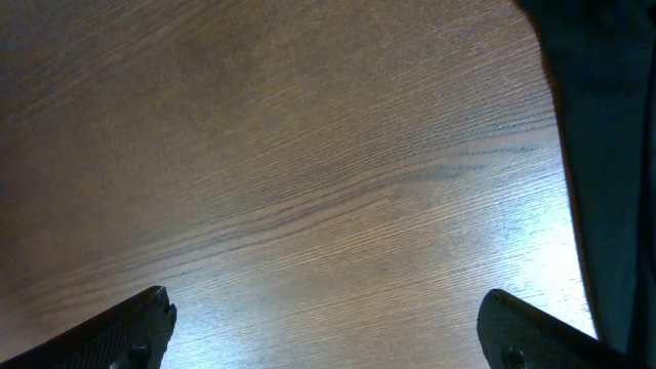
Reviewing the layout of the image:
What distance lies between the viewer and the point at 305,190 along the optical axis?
10.26 inches

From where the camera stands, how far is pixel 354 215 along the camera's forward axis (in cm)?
25.9

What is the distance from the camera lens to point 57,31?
26.3 cm

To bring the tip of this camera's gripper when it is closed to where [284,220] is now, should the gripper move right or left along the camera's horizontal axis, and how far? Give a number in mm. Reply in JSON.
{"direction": "left", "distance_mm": 33}

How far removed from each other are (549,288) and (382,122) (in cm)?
17.7

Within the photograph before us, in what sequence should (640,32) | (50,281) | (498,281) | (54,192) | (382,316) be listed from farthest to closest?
(50,281) > (54,192) > (382,316) > (498,281) > (640,32)

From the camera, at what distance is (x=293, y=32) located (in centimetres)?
23.2

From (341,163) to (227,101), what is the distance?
9.9 centimetres

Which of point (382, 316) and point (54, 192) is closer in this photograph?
point (382, 316)

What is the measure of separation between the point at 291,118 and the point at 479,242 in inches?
6.61

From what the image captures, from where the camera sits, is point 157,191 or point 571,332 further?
point 157,191

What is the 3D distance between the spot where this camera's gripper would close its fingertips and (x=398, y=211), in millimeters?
168

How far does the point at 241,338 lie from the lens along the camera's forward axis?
12.20 inches

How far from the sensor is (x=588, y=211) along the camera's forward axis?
22.5 cm

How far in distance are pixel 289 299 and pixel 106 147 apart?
0.674 feet

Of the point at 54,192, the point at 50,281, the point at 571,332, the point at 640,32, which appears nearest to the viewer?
the point at 571,332

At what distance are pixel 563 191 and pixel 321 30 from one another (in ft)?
0.66

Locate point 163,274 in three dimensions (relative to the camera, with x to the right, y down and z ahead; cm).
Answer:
(-14.9, 8.4, 30.6)

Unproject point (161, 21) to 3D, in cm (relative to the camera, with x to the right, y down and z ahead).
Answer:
(-12.2, -12.1, 24.6)

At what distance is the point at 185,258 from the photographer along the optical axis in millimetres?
298

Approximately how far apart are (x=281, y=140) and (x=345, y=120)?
52 millimetres

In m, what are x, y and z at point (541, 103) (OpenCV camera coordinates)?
(0.142, -0.053, 0.217)

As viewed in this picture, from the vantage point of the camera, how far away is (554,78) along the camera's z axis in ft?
0.70

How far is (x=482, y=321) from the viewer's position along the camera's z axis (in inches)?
3.70

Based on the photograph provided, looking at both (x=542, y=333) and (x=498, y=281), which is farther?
(x=498, y=281)

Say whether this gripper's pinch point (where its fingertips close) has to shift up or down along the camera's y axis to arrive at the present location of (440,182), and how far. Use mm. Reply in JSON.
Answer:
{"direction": "up", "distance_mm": 35}

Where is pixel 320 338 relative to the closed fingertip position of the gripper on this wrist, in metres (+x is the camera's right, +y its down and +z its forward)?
(-0.004, 0.103, 0.200)
